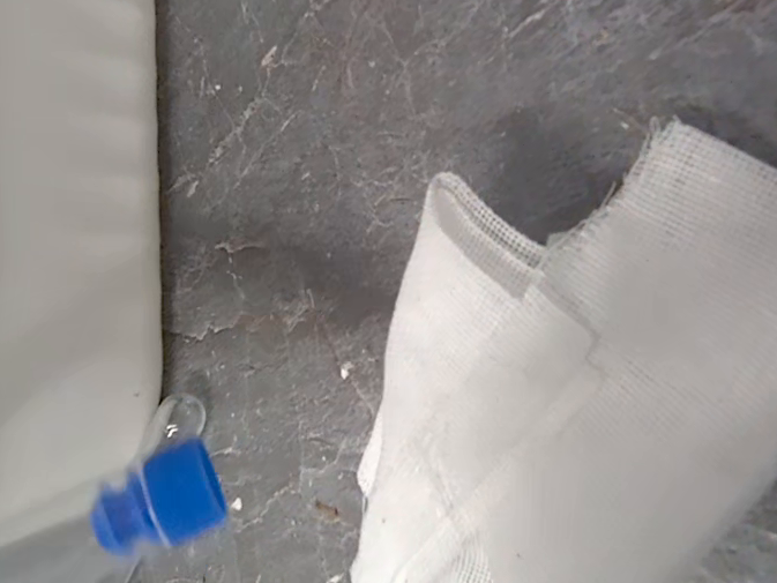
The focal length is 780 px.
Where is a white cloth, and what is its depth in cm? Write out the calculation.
Pixel: (610, 372)
Opposite edges: (390, 328), (753, 503)
Span in pixels = √((753 - 390)² + (503 - 328)²) = 403 px
True span ≈ 7.3 cm
Depth = focal length · true span / span in pixels = 780 · 7.3 / 403 = 14.1 cm
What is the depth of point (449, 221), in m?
0.156
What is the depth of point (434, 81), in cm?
16.8
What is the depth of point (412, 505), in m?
0.158
